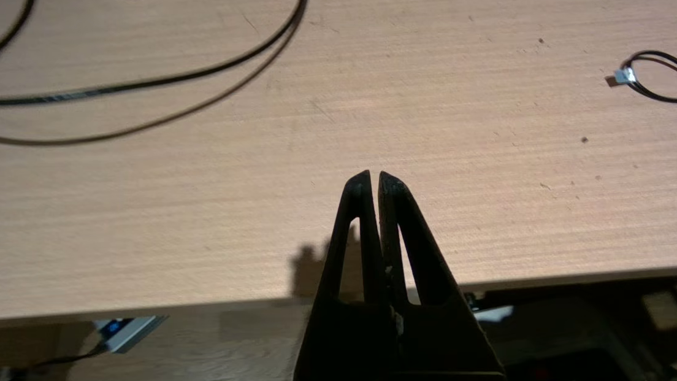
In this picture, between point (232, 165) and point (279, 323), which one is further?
point (279, 323)

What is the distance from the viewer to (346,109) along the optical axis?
328 mm

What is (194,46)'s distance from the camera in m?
0.363

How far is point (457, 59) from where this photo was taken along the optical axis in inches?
13.46

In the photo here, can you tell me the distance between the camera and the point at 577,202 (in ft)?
0.930

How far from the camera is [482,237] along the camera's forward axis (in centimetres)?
27.7

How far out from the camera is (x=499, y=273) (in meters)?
0.266

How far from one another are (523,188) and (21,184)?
39.1cm

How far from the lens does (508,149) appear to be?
30.5cm

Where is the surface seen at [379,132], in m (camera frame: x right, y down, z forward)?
(0.033, -0.046, 0.317)

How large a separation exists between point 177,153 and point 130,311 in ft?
0.407

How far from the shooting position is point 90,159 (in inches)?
12.70

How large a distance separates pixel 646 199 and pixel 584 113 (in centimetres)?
7.9

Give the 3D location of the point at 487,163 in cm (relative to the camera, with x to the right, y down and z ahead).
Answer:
(11.2, -2.1, 30.1)

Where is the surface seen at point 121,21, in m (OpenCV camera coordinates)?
(-0.208, -0.162, 0.381)

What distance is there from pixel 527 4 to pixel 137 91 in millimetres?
356

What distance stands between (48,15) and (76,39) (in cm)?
5.1

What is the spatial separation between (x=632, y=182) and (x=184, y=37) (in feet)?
1.280

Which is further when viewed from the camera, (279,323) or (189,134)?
(279,323)

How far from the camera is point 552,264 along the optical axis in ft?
0.872
